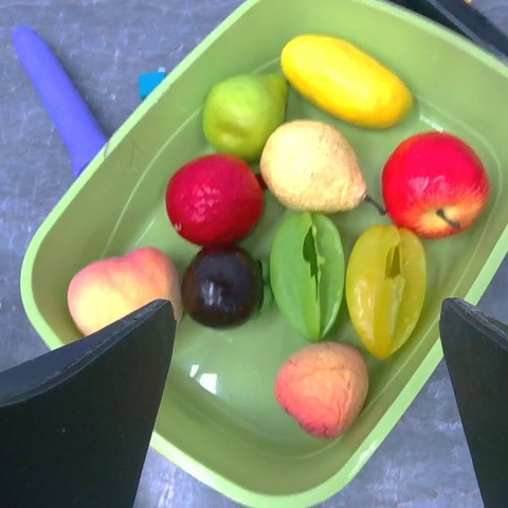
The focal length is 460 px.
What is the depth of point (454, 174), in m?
0.318
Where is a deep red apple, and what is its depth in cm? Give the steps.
Location: (436, 185)
Edges: (422, 133), (447, 235)
Apparent span = √((447 − 422)² + (235 − 133)²) = 105 px
Real span ≈ 7.7 cm
Distance = focal length × real span / apparent span = 460 × 7.7 / 105 = 33.7 cm
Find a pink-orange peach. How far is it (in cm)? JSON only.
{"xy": [130, 279], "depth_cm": 31.1}
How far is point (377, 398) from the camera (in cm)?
31.8
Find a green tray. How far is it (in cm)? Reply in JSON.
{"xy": [228, 436], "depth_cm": 32.8}
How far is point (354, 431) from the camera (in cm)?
30.6
